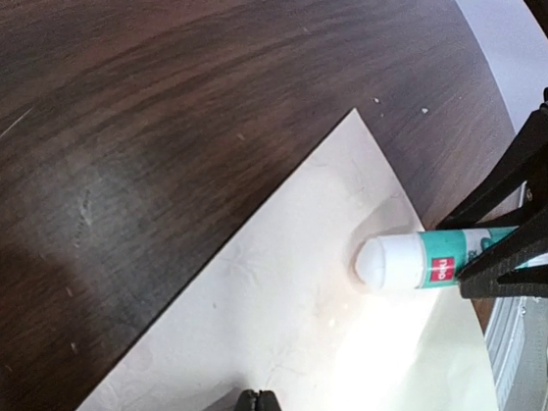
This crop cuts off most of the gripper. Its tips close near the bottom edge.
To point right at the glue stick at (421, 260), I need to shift 2.4 inches to the right and 1.3 inches up.
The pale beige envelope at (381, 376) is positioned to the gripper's right.
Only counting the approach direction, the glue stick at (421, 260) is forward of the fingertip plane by 1.4 inches.
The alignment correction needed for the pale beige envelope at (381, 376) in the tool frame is 2.2 inches to the right and 1.1 inches down.
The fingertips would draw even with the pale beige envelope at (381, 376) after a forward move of 1.3 inches.
